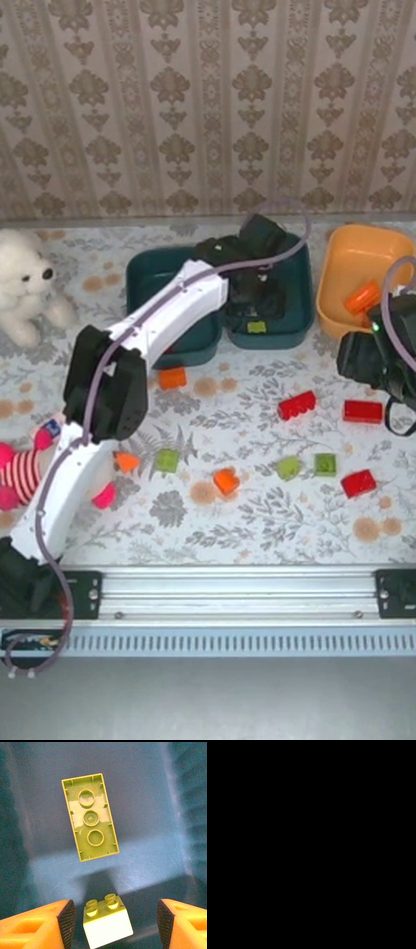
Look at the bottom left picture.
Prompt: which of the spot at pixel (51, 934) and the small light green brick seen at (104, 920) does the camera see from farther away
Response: small light green brick seen at (104, 920)

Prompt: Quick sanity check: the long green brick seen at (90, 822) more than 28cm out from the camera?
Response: no

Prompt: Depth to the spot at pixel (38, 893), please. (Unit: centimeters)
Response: 13.6

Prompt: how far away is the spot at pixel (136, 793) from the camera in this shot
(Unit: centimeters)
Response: 14.5

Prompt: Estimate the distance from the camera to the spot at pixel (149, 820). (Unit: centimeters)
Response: 14.7

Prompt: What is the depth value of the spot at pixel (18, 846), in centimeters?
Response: 12.9

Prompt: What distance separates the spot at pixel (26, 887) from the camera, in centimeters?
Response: 12.9

